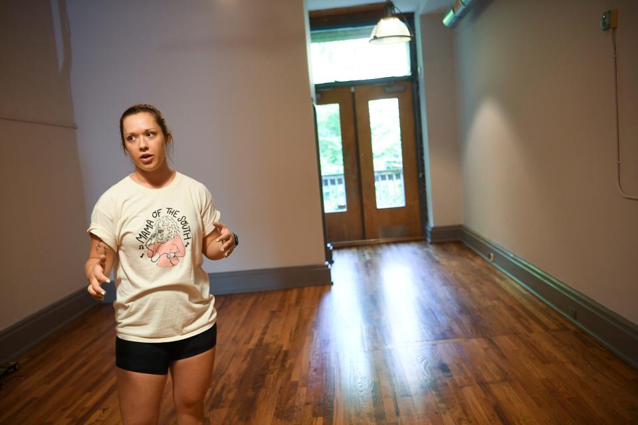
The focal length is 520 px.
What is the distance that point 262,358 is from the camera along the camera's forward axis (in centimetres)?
351

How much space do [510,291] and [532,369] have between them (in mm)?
1664

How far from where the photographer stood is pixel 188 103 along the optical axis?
5.15 metres

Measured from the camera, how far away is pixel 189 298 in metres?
1.72

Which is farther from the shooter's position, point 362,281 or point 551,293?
point 362,281

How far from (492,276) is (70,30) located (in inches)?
190

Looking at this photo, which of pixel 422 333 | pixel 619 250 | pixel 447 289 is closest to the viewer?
pixel 619 250

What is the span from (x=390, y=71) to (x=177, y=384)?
6.37 metres

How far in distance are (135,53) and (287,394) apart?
3.76 metres

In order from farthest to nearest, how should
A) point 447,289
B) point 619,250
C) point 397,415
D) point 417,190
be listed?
point 417,190 > point 447,289 > point 619,250 > point 397,415

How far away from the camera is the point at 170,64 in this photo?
512cm

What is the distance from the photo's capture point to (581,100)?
3.36 metres

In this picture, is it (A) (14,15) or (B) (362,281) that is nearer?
(A) (14,15)

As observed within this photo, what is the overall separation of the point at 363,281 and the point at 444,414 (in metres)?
2.87

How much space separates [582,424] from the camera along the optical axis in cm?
233

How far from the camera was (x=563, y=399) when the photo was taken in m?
2.58

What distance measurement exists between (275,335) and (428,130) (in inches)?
159

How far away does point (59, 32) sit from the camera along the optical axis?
16.5 feet

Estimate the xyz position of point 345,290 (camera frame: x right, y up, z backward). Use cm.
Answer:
(26, -77, -508)

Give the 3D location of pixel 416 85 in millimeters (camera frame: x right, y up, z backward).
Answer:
(1367, 1787, -7266)

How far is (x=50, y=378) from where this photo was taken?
3.45m

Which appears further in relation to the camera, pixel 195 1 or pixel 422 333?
pixel 195 1

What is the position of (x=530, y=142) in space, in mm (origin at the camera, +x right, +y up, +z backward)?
(1771, 587, -4328)
